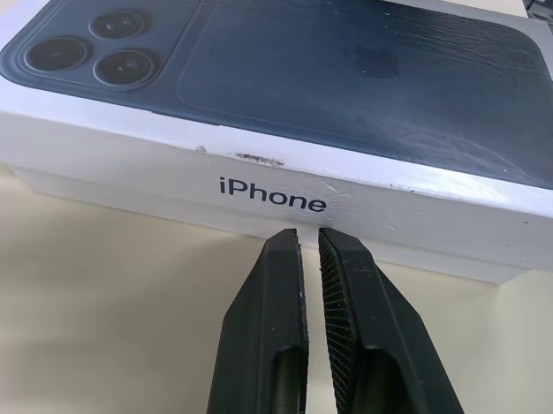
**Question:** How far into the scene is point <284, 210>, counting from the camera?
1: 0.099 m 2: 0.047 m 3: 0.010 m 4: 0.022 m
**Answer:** 1: 0.099 m

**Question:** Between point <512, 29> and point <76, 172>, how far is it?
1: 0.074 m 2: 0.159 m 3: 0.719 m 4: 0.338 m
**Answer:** 2: 0.159 m

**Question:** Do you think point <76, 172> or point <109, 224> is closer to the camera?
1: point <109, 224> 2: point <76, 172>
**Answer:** 2: point <76, 172>

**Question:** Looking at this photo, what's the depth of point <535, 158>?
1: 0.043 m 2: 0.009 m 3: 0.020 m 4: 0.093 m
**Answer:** 4: 0.093 m

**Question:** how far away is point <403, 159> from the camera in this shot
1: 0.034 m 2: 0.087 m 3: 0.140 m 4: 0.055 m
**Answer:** 2: 0.087 m

